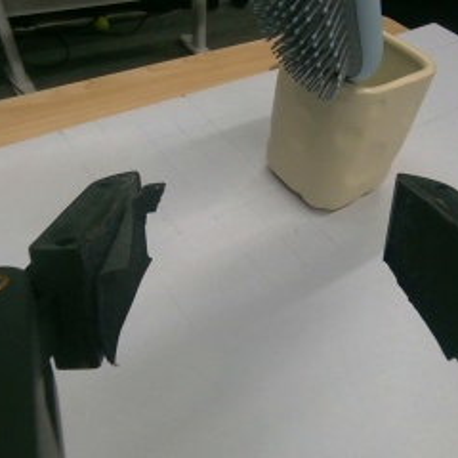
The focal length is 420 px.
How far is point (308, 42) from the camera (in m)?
0.205
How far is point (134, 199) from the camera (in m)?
0.103
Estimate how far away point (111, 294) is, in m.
0.086
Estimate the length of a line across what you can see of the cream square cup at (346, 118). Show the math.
True span ≈ 10.0 cm
Endpoints: (277, 83), (402, 146)
Span in the image = √((402 − 277)² + (146 − 83)²) = 140 px
